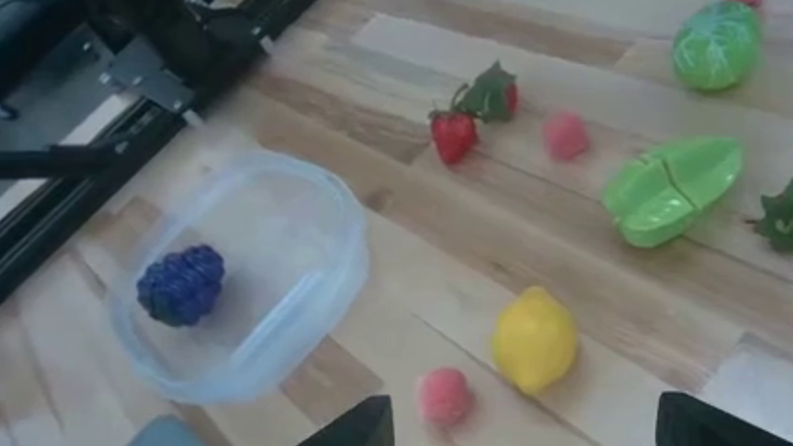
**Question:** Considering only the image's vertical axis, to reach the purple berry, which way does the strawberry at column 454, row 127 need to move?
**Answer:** Down.

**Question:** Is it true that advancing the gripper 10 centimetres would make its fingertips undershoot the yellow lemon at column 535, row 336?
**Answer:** Yes.

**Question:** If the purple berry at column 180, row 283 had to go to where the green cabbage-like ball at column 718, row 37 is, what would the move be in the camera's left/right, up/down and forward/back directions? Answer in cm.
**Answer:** Right 33.7 centimetres, up 13.8 centimetres, back 5.8 centimetres.

